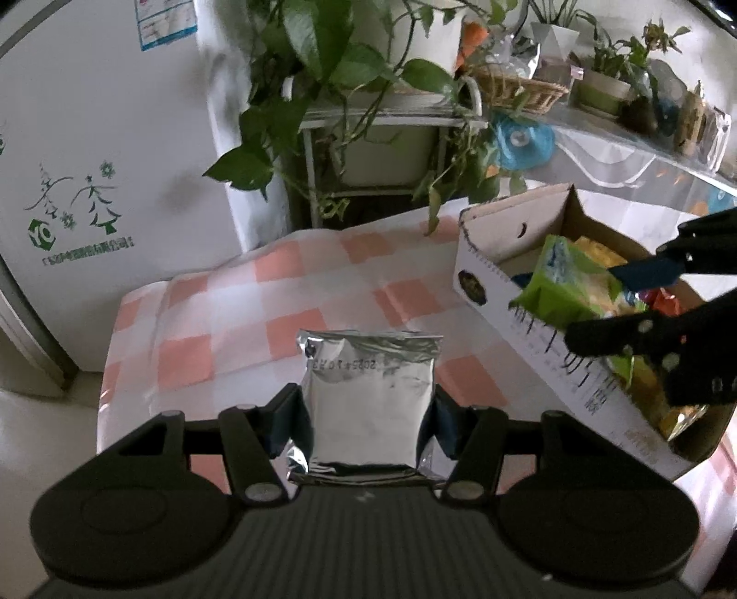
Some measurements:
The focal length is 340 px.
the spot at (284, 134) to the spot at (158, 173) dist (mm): 145
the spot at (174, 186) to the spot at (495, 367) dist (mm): 362
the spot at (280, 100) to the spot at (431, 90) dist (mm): 159
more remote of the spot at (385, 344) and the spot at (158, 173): spot at (158, 173)
